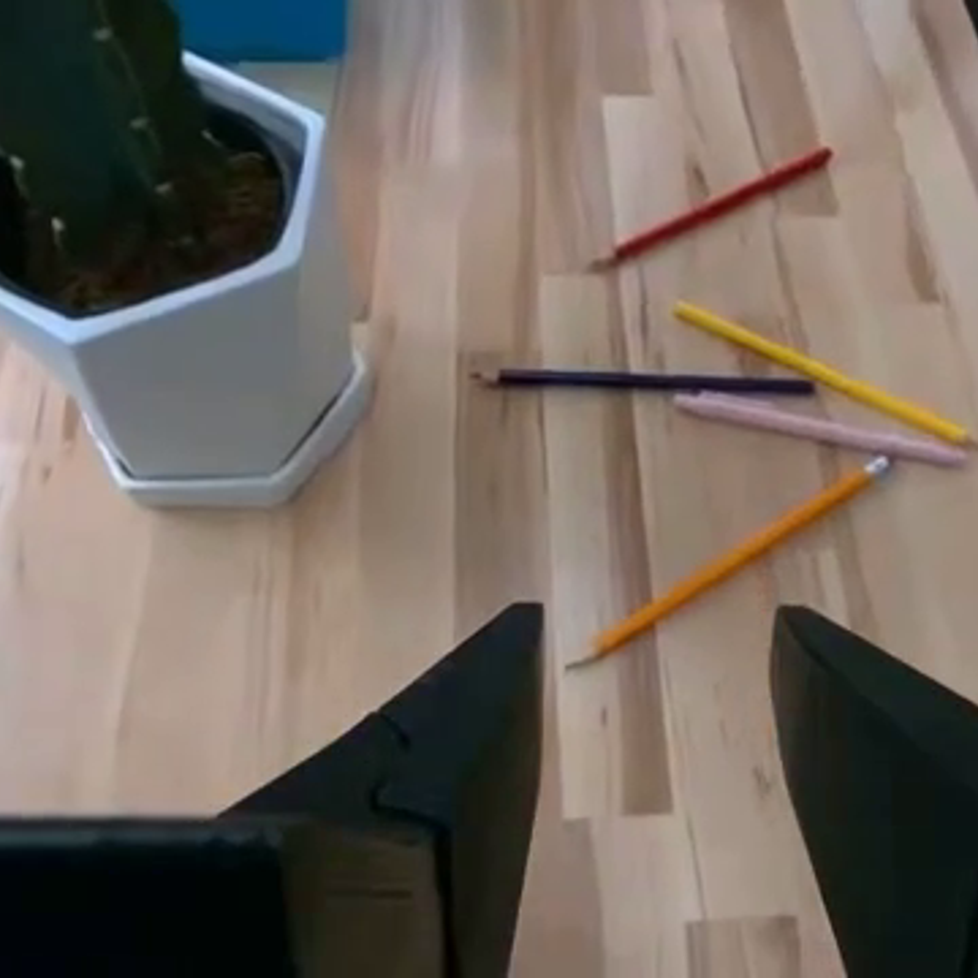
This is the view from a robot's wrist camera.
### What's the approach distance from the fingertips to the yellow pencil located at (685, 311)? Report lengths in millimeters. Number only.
381

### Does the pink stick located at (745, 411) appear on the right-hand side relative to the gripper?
Yes.

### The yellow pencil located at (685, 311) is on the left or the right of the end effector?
right

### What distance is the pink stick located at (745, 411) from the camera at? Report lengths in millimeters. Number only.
445

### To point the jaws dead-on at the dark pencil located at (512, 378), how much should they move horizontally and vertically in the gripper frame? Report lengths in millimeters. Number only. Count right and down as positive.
-52, 40

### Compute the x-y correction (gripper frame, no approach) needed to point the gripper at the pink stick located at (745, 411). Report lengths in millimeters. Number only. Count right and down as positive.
66, 56

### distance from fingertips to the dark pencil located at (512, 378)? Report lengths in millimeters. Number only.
347

